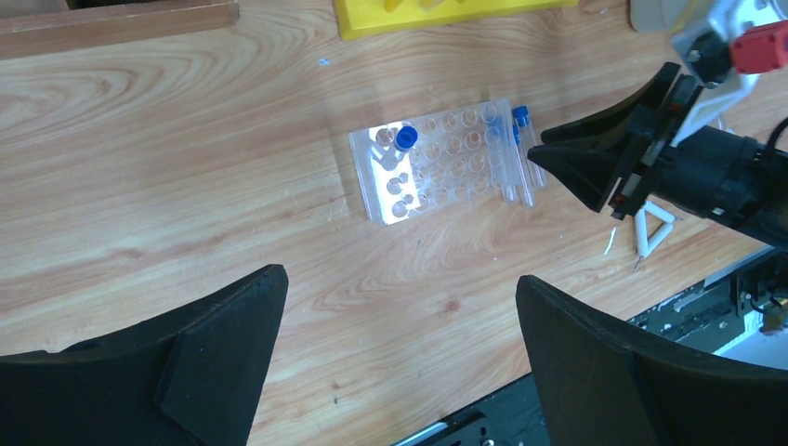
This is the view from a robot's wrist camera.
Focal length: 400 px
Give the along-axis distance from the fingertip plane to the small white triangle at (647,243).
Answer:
205 mm
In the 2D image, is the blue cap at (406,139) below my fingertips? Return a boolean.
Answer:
false
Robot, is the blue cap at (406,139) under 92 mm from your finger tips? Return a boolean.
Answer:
false
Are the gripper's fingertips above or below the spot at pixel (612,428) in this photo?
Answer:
above
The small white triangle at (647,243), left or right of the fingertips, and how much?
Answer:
right by 282 mm
